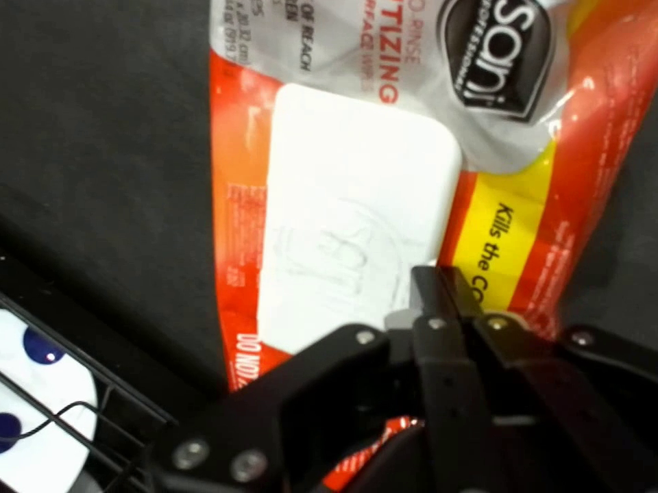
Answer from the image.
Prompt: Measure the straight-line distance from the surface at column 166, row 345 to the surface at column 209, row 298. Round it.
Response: 2 inches

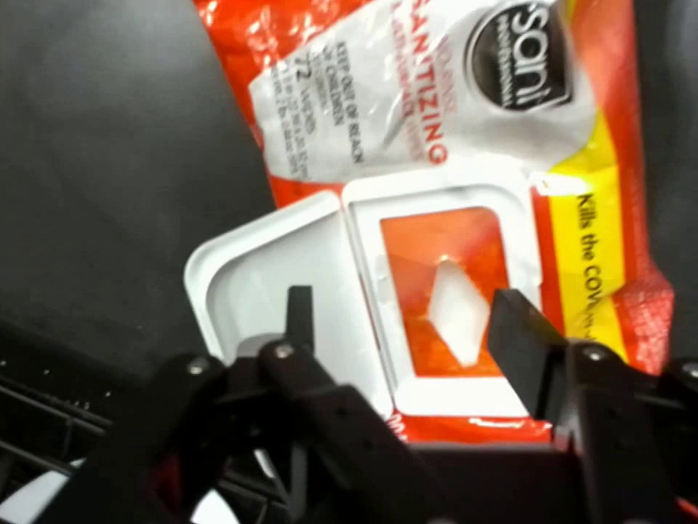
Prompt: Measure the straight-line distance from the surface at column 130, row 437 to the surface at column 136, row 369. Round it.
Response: 9 inches

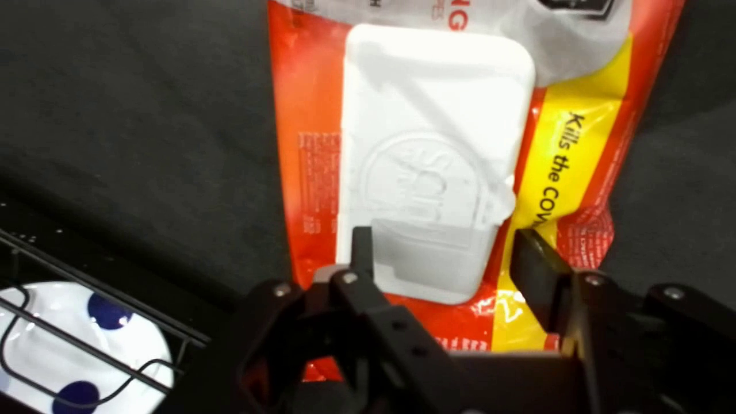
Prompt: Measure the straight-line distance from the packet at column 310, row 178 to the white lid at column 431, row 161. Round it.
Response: 2 inches

